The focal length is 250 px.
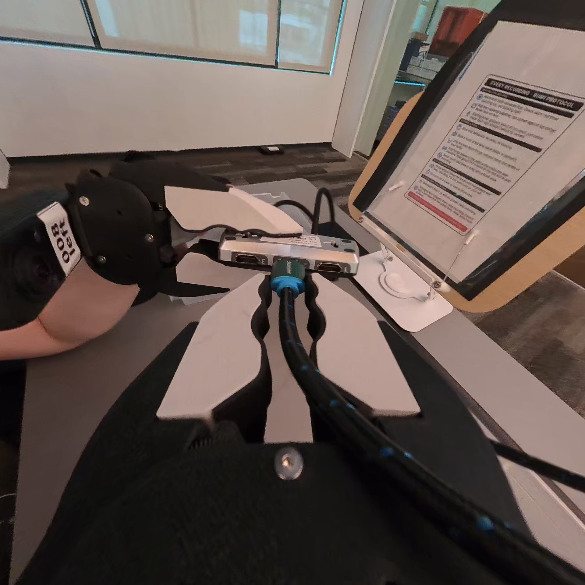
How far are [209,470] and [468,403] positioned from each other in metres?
0.503

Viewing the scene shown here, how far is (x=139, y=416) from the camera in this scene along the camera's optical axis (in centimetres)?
6.3

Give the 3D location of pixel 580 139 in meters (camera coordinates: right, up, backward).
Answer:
(0.329, 0.175, -0.280)

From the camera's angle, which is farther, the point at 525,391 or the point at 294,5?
the point at 294,5

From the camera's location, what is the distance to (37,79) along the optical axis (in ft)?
5.886

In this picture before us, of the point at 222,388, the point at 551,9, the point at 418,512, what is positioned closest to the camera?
the point at 418,512

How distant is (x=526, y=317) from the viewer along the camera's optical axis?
1.629 m

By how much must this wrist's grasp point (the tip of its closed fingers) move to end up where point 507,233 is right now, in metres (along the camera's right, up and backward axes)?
(0.295, 0.073, -0.190)

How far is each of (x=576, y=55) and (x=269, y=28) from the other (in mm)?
3072

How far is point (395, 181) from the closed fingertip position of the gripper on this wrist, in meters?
0.407

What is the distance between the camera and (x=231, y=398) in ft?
0.219

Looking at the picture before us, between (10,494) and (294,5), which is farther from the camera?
(294,5)

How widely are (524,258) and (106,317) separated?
576mm

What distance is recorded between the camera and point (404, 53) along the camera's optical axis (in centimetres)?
274.9

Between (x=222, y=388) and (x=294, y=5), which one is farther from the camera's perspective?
(x=294, y=5)

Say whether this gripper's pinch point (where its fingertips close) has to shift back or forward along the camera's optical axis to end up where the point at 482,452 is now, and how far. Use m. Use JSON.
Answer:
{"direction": "back", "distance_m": 0.089}

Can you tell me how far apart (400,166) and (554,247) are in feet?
0.833

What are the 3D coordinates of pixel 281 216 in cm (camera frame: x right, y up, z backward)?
(-0.7, 5.2, -16.9)

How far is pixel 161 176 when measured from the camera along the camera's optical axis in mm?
152

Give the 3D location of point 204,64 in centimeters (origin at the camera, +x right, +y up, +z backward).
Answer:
(-79.4, 206.7, -222.5)

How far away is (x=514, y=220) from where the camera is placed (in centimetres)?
32.9

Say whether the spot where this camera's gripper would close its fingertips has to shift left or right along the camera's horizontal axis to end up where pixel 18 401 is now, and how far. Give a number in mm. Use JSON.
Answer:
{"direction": "left", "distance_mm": 478}

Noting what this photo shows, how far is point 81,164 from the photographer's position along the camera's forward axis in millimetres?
2139

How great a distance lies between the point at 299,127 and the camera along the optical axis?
3050 mm

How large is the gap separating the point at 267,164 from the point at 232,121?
559mm

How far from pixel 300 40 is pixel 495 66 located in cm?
314.8

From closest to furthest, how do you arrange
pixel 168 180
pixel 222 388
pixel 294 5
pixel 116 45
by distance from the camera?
pixel 222 388 → pixel 168 180 → pixel 116 45 → pixel 294 5
